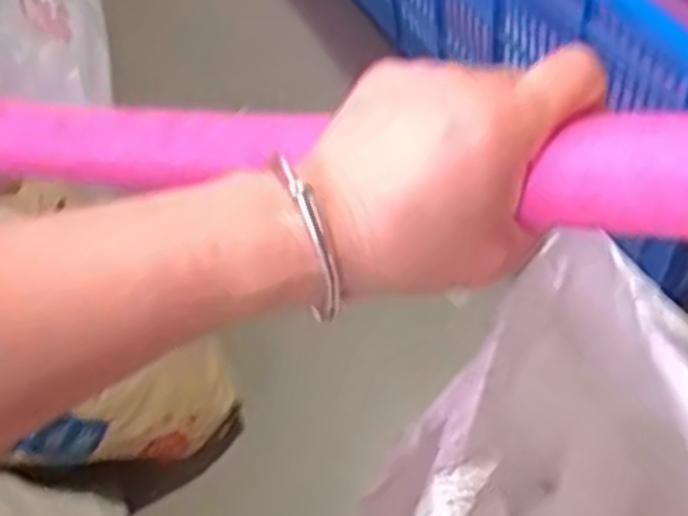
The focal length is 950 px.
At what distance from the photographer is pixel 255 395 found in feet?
4.57

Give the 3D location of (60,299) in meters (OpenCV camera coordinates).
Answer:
(-0.090, 0.012, 0.306)

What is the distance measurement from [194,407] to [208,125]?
79.1 cm

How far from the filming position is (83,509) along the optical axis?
1127 millimetres

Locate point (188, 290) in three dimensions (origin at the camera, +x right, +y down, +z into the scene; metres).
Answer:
(-0.051, 0.010, 0.318)

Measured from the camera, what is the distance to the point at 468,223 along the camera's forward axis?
33.2 centimetres

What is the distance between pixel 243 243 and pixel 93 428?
859 mm

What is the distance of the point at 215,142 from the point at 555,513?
1.091 ft

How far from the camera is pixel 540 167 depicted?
1.102ft

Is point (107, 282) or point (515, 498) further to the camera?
point (515, 498)

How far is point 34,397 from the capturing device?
0.31 meters

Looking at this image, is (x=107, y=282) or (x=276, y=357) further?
(x=276, y=357)

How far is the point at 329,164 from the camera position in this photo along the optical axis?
34.0 cm

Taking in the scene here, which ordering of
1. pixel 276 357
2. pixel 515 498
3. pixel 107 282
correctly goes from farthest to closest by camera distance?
pixel 276 357, pixel 515 498, pixel 107 282

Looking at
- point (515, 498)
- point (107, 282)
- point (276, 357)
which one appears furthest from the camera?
point (276, 357)

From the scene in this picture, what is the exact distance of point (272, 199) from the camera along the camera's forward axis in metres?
0.33

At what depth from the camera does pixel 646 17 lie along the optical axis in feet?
3.00

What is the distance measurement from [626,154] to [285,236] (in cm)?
12.0

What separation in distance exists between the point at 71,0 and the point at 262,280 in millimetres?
1269

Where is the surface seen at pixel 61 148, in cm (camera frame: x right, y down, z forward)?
(-14.5, -5.7, 48.9)

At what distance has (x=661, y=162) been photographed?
12.17 inches

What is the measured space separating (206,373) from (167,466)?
0.16 m
